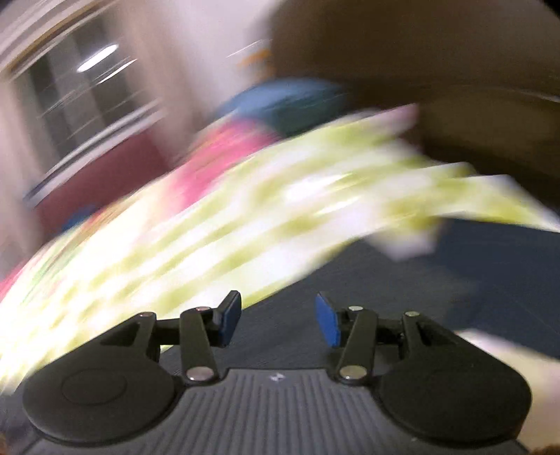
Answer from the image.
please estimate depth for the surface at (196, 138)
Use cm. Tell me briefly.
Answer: The distance between the lens and the surface at (196, 138) is 187.1cm.
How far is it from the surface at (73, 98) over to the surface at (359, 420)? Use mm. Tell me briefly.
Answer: Going straight from the surface at (73, 98) to the surface at (359, 420) covers 2804mm.
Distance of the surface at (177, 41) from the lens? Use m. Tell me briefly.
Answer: The camera is separated from the surface at (177, 41) by 1.593m.
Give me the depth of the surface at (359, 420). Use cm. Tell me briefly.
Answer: Along the camera's viewing axis, the surface at (359, 420) is 4.1cm out.
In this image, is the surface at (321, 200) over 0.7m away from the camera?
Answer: No
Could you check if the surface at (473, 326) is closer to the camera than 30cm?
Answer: Yes
